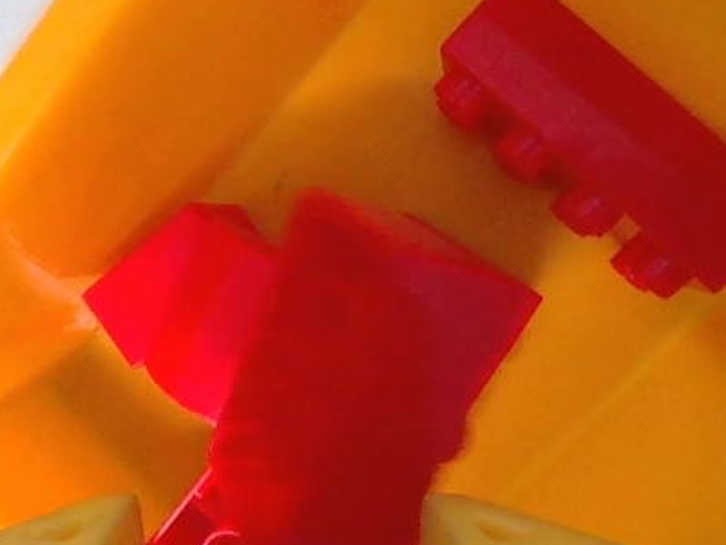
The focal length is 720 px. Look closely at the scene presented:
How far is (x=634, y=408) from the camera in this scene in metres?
0.15

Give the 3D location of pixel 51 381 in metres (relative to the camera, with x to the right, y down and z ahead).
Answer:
(-0.076, 0.027, 0.166)

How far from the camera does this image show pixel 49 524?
7.8 cm

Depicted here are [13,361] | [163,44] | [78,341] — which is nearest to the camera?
[163,44]

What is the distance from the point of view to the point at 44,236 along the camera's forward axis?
0.12 m

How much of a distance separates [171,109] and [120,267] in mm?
35

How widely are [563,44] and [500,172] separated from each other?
0.04 m

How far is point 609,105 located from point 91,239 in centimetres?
9.5

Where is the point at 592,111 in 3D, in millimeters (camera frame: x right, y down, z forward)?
(38, -27, 123)

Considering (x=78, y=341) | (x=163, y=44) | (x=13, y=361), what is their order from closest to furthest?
(x=163, y=44) → (x=13, y=361) → (x=78, y=341)

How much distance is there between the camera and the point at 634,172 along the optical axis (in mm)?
123

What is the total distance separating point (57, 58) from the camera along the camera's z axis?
0.09 metres

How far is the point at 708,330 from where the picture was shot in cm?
15.2

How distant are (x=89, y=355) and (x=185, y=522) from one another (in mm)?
49

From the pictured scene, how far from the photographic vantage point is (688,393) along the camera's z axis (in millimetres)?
146

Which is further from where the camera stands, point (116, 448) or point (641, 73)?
point (116, 448)

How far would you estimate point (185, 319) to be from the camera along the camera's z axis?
0.421 feet

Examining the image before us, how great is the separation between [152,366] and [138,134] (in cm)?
4.3

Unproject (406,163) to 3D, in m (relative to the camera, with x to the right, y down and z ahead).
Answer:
(0.009, -0.024, 0.161)

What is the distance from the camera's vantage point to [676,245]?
12.2 centimetres

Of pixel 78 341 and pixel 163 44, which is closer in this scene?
pixel 163 44

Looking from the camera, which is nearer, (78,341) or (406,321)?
(406,321)

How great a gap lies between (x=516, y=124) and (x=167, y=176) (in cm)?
6.7
